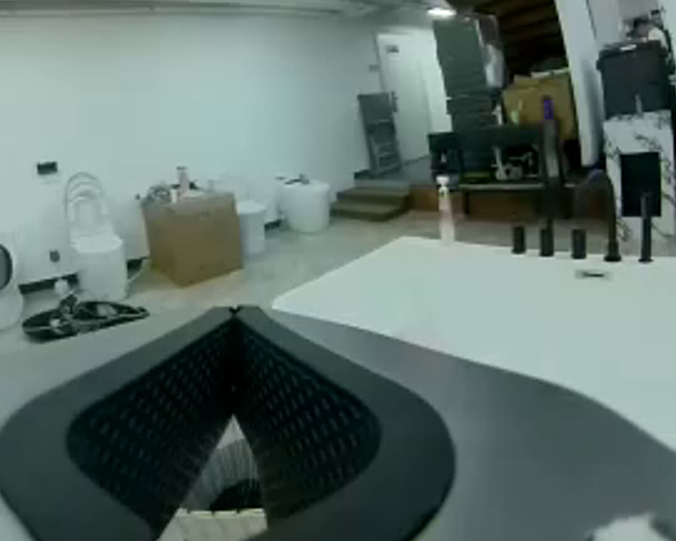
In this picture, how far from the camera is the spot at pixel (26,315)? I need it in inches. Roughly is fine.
90 inches
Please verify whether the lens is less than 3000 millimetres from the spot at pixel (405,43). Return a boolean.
false
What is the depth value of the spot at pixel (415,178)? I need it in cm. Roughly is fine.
462 centimetres
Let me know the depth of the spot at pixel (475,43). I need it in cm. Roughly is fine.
324 centimetres
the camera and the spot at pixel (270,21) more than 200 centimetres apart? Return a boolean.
true
